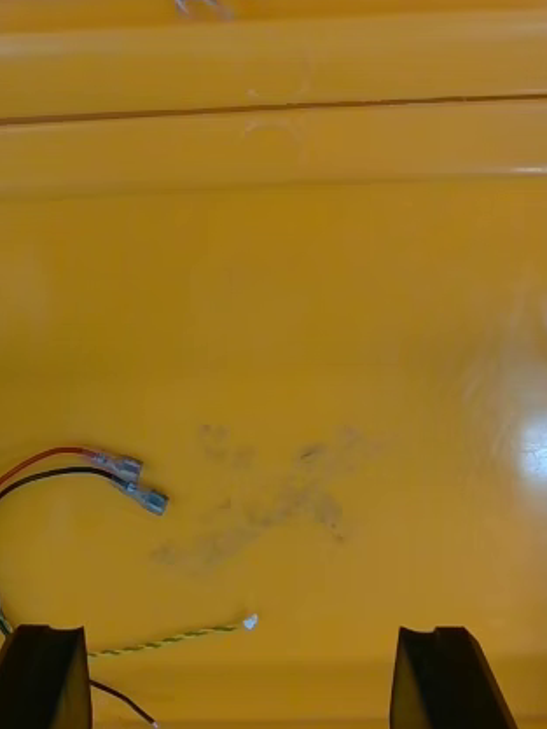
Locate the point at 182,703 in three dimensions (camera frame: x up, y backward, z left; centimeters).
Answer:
(-15.0, -31.5, 4.1)

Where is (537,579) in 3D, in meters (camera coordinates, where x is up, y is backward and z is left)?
(-0.084, -0.282, -0.104)

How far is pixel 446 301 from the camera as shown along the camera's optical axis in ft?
0.713

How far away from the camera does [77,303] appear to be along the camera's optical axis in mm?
213

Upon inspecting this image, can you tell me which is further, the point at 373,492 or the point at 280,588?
the point at 280,588

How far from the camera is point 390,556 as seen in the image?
27.3 centimetres

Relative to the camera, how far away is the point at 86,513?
25.7cm

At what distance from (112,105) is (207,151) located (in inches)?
0.76

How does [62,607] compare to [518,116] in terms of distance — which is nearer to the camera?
[518,116]

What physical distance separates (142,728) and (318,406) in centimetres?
18.8

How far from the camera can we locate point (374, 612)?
0.946ft

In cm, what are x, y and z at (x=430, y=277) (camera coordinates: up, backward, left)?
(2.7, -21.3, -4.8)

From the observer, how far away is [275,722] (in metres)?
0.323

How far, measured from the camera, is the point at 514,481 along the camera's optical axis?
256 millimetres

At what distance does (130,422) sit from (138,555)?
6.2 cm

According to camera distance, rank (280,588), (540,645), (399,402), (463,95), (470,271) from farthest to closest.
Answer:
(540,645) → (280,588) → (399,402) → (470,271) → (463,95)

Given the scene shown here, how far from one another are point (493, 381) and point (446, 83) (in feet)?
0.428

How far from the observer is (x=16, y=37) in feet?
0.385

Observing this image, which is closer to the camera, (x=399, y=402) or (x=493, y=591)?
(x=399, y=402)

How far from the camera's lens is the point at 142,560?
0.884 feet

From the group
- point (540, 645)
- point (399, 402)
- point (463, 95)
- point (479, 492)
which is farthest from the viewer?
point (540, 645)

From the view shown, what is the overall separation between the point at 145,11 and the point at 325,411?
0.459ft

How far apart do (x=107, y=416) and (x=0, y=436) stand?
39 millimetres
